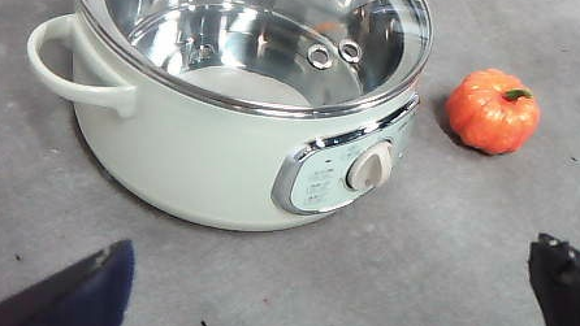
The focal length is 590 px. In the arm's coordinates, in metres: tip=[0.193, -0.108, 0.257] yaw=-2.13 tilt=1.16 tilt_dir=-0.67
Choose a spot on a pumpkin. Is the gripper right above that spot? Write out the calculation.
Pumpkin: at (493, 109)
Spot straight below the gripper: below the image
Error right in the image ≈ 0.193 m
Error up in the image ≈ 0.308 m
Image right, in the arm's axes = (cos(yaw), sin(yaw)) = (cos(-2.13), sin(-2.13)) = (-0.531, -0.848)
Image up, in the arm's axes = (-sin(yaw), cos(yaw)) = (0.848, -0.531)
Move = error right * image right + error up * image up = 0.193 * (-0.531, -0.848) + 0.308 * (0.848, -0.531) = (0.159, -0.327) m
Goal = tip + move = (0.193, -0.108) + (0.159, -0.327) = (0.352, -0.435) m
Distance to move = sqrt(0.159^2 + (-0.327)^2) = 0.364 m
Lined up (within 0.02 m)? 0.364 >= 0.02, so no
